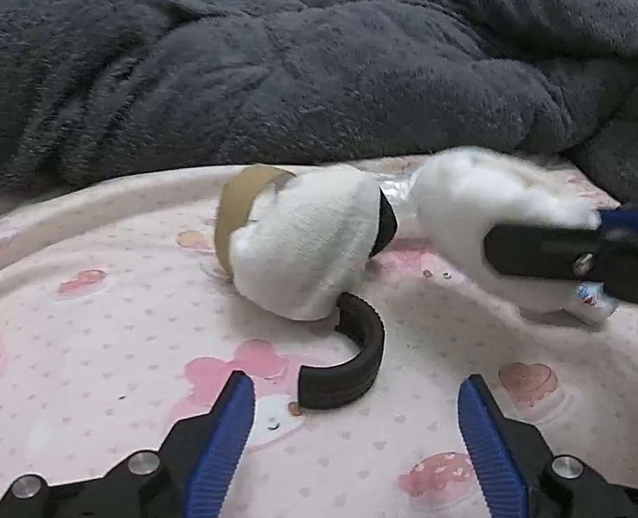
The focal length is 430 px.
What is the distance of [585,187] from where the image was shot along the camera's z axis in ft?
1.022

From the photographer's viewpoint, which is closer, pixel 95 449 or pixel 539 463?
pixel 539 463

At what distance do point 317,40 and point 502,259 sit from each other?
23.2 centimetres

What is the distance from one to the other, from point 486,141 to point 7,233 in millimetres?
341

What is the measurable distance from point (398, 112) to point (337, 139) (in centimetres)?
4.9

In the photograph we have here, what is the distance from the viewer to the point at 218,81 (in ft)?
0.862

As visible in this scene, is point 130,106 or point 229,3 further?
point 229,3

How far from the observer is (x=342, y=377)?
148 mm

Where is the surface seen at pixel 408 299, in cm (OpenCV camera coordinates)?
(4.3, 1.9, 20.4)

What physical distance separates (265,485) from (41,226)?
7.43 inches

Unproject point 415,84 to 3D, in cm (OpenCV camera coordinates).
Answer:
(6.6, -12.4, 27.9)

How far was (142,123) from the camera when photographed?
0.797 ft

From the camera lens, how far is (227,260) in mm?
190

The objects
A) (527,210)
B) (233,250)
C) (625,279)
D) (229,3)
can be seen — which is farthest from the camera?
(229,3)

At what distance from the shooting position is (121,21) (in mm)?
221

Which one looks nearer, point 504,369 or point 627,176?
point 504,369

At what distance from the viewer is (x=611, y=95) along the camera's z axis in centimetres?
29.6

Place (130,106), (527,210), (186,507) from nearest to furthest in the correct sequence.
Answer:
(186,507), (527,210), (130,106)

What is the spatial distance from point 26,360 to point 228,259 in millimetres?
112

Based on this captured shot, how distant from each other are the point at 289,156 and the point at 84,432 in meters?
0.204

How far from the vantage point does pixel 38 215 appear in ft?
0.694

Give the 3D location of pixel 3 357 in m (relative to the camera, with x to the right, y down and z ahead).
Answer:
(-0.158, 0.046, 0.167)

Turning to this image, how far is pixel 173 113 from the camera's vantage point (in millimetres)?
249
